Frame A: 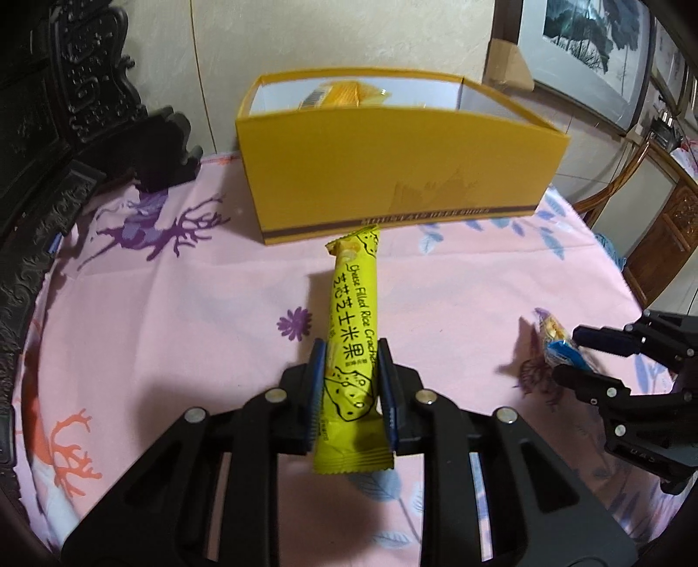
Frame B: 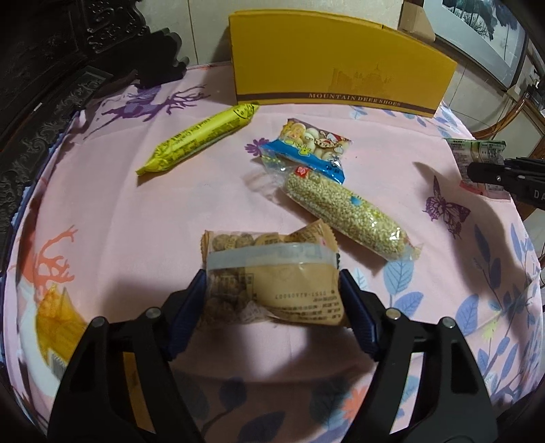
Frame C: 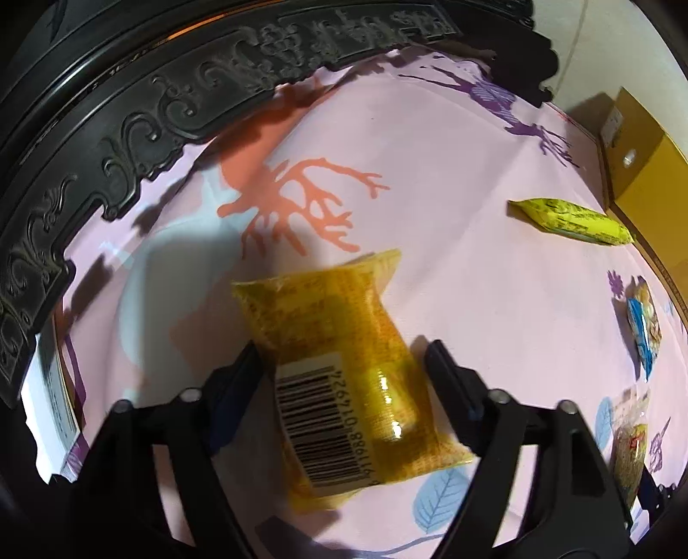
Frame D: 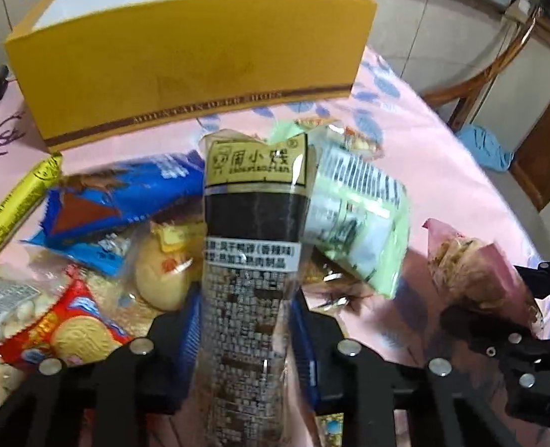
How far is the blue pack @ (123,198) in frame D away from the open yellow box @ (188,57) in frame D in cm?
~13.6cm
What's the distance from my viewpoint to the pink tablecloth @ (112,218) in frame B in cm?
~15.1cm
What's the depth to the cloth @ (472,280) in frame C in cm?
~13.6cm
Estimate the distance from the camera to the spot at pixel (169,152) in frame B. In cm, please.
~16.5cm
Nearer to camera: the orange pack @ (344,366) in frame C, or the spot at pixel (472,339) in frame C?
the orange pack @ (344,366) in frame C
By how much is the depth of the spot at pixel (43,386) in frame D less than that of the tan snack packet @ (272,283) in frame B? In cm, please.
4.1cm
